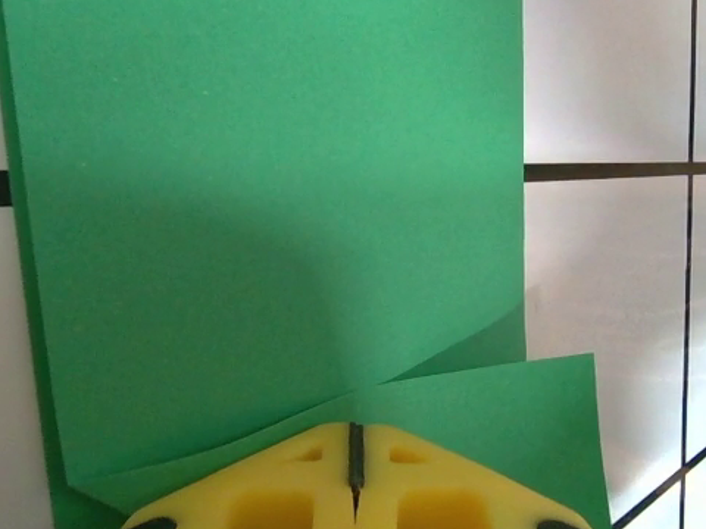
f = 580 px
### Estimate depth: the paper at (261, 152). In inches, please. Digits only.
3

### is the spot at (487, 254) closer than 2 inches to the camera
no

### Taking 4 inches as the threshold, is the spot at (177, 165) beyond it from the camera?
no

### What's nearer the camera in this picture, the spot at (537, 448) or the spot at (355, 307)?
spot at (355, 307)

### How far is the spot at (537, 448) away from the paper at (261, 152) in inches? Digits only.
3

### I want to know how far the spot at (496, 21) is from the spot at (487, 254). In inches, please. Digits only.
2

